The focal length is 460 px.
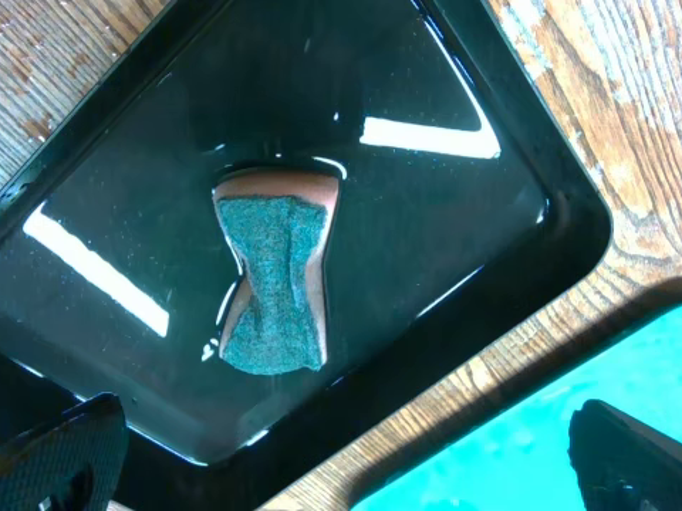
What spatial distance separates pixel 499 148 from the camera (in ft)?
0.681

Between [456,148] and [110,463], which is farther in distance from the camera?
[456,148]

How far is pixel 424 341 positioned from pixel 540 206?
8.8 centimetres

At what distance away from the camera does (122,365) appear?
0.242 meters

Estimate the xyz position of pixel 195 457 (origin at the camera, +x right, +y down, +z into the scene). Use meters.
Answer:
(-0.088, 0.122, 0.278)

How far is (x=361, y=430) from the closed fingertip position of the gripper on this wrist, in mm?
145

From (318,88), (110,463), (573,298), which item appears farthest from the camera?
(573,298)

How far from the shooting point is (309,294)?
0.204 meters

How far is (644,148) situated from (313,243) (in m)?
0.170

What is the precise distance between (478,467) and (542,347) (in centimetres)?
10.2

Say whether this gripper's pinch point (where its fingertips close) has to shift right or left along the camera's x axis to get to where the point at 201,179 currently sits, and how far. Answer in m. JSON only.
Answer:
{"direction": "left", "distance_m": 0.061}

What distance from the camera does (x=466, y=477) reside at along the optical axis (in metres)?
0.317

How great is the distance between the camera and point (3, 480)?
0.206 feet

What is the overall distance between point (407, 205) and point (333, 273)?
50 millimetres

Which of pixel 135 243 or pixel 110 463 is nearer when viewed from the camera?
pixel 110 463

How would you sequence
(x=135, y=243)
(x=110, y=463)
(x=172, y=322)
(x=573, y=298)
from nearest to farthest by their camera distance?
(x=110, y=463), (x=135, y=243), (x=172, y=322), (x=573, y=298)

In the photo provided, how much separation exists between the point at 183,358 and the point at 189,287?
4.4 centimetres

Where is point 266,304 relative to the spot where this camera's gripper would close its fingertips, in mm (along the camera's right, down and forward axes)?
(-33, -13, 105)

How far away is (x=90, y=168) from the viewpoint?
0.631 ft

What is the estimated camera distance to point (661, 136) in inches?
8.66

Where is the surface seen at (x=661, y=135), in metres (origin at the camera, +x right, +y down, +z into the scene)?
(0.156, -0.058, 0.220)

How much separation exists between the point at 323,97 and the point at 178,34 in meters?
0.059

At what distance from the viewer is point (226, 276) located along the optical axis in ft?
0.736

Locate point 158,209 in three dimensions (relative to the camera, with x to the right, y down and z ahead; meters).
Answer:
(-0.081, -0.020, 0.205)

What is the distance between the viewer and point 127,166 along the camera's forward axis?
7.65 inches

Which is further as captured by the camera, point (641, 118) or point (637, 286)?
point (637, 286)

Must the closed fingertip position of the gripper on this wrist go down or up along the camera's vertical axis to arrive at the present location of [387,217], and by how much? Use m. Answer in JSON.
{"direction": "up", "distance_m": 0.052}
